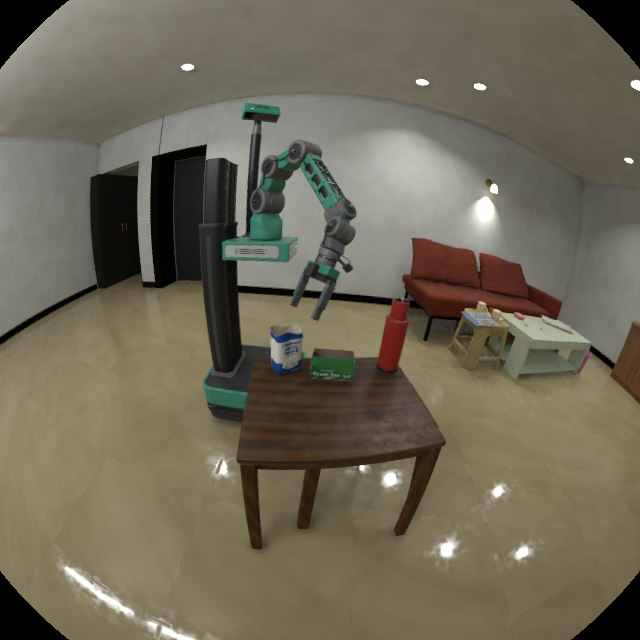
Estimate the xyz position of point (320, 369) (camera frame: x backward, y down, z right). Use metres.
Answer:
(-0.737, 0.151, 0.002)

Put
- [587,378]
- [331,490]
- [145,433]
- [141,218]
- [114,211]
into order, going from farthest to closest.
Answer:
1. [114,211]
2. [141,218]
3. [587,378]
4. [145,433]
5. [331,490]

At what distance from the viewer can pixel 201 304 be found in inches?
108.34

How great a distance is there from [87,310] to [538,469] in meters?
4.85

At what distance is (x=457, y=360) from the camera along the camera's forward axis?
1951 mm

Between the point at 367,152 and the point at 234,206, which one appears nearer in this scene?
the point at 234,206

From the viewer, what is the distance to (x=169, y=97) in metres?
1.70

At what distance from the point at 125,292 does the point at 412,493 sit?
4.29 m

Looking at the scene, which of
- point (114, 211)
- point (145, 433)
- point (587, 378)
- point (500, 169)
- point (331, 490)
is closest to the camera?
point (331, 490)

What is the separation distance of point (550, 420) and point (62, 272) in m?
6.11

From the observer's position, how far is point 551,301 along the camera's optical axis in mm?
2050

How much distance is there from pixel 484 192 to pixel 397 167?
1251 mm

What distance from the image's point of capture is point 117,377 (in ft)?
4.42

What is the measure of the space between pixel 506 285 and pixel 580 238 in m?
2.34

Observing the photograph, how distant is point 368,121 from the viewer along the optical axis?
2230mm

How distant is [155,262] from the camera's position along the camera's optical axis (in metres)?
3.10

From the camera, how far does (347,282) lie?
3.08 m

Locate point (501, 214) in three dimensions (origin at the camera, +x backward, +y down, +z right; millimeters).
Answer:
(-2499, -1448, 2491)

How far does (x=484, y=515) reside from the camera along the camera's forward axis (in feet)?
2.23

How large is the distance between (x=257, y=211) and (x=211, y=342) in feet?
2.13

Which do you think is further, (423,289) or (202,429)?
(423,289)

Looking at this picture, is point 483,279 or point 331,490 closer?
point 331,490

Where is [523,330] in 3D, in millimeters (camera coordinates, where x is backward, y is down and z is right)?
(-1592, 90, 1742)
